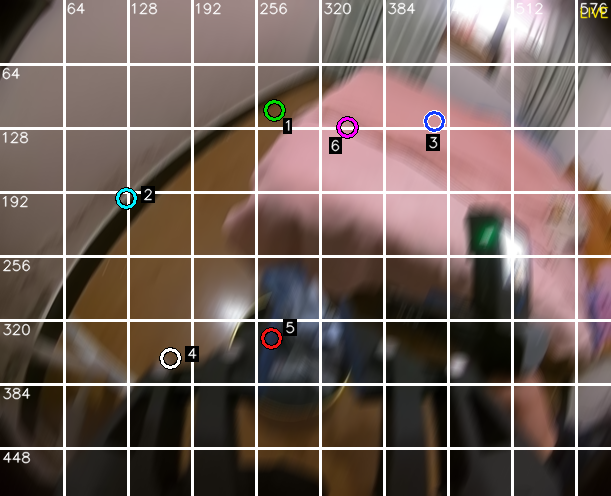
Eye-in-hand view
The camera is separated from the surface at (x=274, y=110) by 1384 mm.
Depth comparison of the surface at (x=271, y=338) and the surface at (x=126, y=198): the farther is the surface at (x=126, y=198).
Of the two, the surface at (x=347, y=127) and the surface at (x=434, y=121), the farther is the surface at (x=434, y=121).
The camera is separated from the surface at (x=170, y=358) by 522 mm.
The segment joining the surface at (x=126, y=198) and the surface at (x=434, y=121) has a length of 1331 mm.
